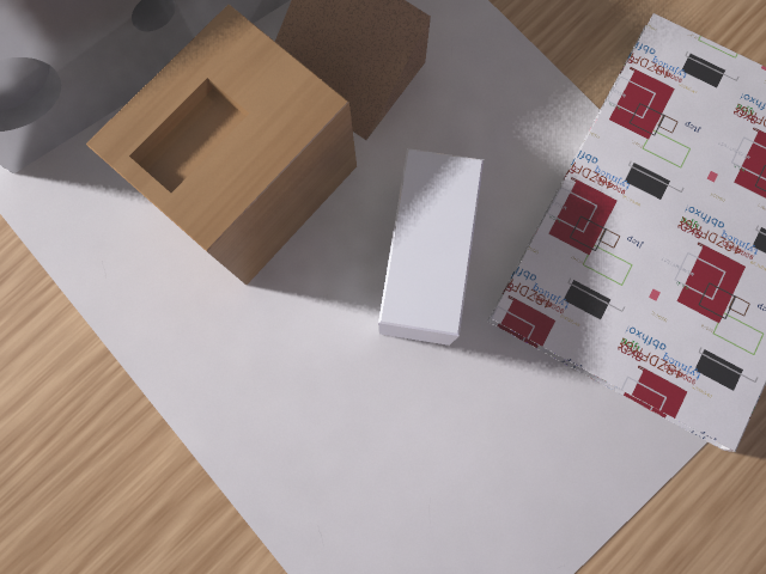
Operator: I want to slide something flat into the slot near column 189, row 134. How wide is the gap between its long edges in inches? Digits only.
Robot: 1
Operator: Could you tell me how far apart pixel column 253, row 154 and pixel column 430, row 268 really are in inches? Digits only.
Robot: 3
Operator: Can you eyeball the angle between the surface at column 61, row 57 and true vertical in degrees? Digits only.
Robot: 0
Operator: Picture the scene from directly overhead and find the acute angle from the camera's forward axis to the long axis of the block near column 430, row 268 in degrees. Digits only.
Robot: 10
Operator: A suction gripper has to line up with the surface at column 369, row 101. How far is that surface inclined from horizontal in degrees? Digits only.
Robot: 37
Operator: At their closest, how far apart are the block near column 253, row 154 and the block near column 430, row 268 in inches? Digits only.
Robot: 1
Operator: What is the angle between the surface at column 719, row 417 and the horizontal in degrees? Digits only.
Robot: 0
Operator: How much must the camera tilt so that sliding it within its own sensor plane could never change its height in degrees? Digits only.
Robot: 11
